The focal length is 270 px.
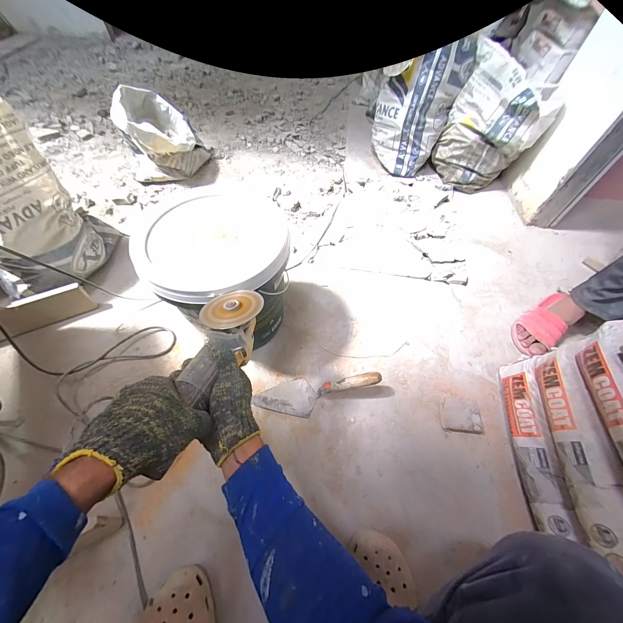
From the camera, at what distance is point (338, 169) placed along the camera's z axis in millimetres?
1315

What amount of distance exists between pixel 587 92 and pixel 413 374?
1.067m

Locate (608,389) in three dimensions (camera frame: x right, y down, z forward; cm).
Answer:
(50.9, 13.5, 46.1)

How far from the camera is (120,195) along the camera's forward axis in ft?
3.798

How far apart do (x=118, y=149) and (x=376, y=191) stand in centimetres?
133.2

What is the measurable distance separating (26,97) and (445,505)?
296.6 centimetres

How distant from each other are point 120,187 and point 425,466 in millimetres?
1554

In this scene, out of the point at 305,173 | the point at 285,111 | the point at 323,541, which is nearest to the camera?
the point at 323,541

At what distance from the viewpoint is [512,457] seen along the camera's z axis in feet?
2.069

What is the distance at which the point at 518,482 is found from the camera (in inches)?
24.13

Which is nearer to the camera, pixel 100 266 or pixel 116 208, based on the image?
pixel 100 266

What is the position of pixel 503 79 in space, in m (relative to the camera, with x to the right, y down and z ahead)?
(0.679, -0.821, 0.952)

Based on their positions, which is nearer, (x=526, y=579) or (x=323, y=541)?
(x=526, y=579)

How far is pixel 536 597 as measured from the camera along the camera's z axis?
0.222m

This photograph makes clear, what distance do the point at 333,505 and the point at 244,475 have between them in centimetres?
36.0

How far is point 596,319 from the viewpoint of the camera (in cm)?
73.7

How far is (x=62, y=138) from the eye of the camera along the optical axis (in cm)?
140.9

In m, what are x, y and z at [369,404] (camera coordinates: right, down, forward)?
(0.148, 0.239, 0.688)

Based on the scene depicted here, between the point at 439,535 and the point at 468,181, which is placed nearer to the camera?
the point at 439,535

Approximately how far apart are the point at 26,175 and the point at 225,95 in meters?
1.540

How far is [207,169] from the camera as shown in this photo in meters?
1.311

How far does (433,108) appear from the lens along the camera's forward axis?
109.3cm

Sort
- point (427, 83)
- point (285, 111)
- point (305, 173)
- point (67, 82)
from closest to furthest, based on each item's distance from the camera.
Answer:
point (427, 83), point (305, 173), point (285, 111), point (67, 82)
